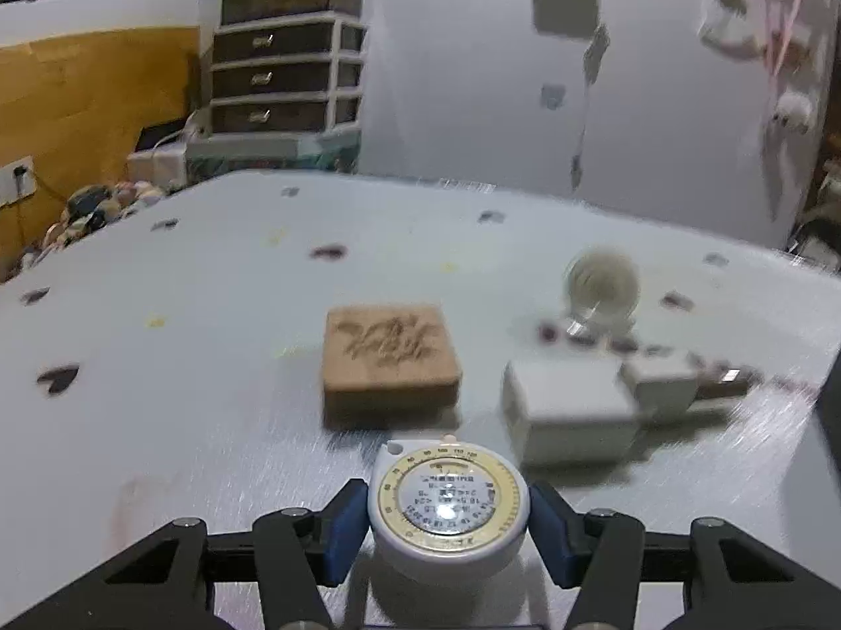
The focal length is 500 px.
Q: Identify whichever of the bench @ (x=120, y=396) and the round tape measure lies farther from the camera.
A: Of the bench and the round tape measure, the more remote from the camera is the bench.
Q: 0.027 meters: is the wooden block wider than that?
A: Yep
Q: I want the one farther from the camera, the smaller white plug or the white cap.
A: Out of the smaller white plug and the white cap, the one further from the camera is the white cap.
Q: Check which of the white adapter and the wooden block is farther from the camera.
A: Of the white adapter and the wooden block, the more distant from the viewpoint is the wooden block.
